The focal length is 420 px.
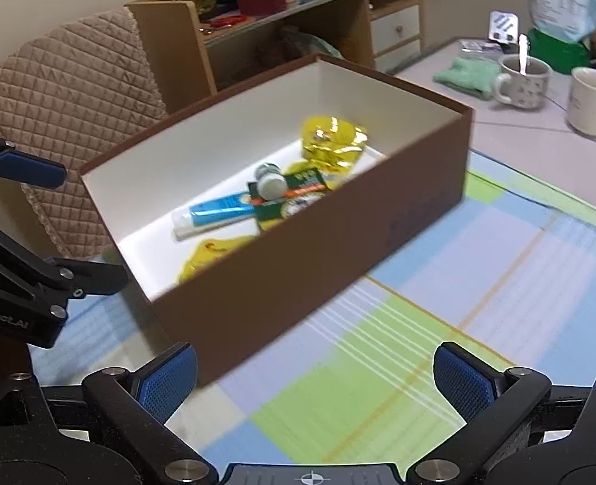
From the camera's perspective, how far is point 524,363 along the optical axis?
1.034ft

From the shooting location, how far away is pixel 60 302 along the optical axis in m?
0.171

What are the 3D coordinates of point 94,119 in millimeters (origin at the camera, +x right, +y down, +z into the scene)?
(-502, -300, 934)

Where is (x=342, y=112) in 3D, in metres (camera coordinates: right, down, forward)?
(0.060, -0.177, 0.565)

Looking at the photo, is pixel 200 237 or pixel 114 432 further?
pixel 200 237

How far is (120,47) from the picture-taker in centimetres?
90.5

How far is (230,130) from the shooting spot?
523 millimetres

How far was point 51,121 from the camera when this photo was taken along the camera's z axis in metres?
0.853

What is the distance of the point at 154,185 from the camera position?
49.7 cm

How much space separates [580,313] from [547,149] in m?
0.284

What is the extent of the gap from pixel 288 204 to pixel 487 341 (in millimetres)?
262

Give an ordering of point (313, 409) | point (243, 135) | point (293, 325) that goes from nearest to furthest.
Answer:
1. point (313, 409)
2. point (293, 325)
3. point (243, 135)

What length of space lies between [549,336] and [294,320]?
233 mm

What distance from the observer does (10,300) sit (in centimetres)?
14.5

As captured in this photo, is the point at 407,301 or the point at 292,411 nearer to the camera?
the point at 292,411

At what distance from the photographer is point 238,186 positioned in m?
0.544

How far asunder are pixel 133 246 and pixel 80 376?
0.591 ft

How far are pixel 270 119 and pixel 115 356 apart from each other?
35.2cm

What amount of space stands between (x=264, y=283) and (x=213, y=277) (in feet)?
0.163

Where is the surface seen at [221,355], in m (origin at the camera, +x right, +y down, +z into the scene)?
(-0.063, 0.093, 0.339)

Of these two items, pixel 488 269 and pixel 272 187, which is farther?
pixel 272 187

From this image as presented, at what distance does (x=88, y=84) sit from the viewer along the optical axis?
2.912 feet

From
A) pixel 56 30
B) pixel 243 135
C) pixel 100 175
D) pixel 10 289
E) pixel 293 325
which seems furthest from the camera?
pixel 56 30
